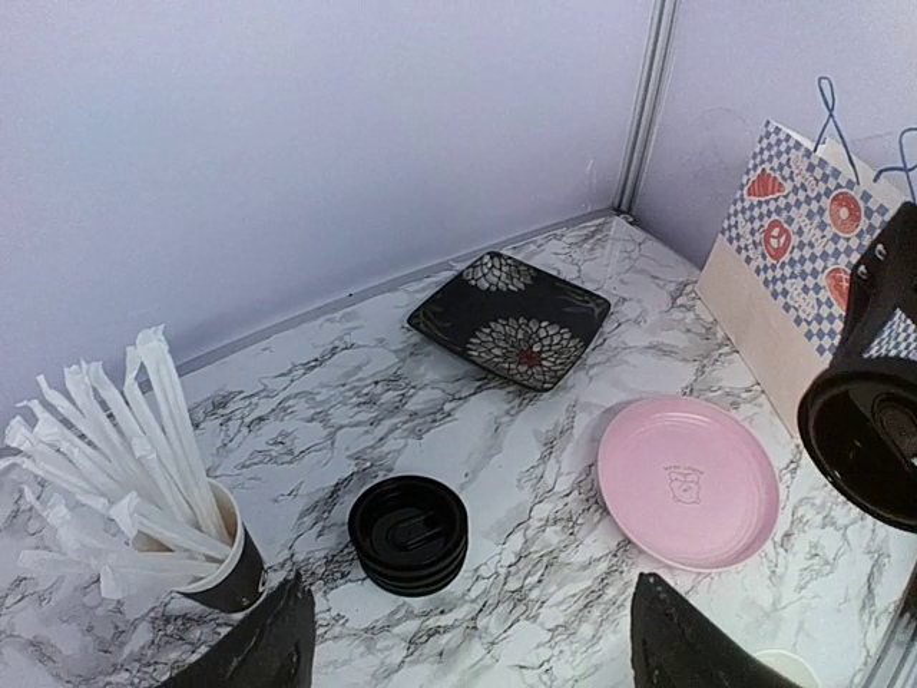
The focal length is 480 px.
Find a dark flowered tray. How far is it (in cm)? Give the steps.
Pixel: (513, 318)
Edge pixels: (440, 288), (583, 350)
Apparent size = √((583 − 440)² + (350 − 288)²) = 156 px
Real size ≈ 19.3 cm
Distance from the camera = focal length × real size / apparent size = 480 × 19.3 / 156 = 59.4 cm
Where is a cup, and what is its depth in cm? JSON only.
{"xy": [234, 586], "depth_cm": 29.2}
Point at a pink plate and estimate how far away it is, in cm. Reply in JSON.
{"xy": [685, 476], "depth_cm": 44.2}
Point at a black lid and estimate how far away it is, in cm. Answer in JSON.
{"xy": [409, 522], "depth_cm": 36.4}
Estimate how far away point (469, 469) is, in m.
0.451
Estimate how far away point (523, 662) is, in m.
0.324
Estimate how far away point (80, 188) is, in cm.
34.8
